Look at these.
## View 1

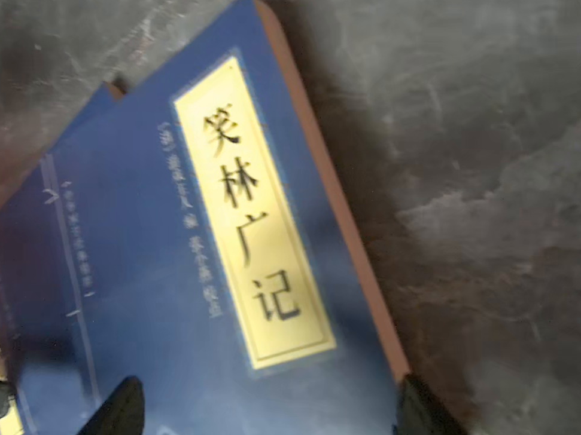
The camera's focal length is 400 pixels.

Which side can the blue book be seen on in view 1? left
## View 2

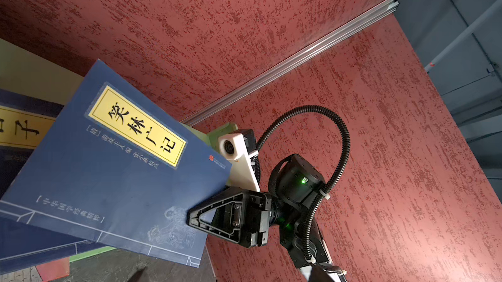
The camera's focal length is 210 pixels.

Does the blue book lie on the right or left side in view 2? left
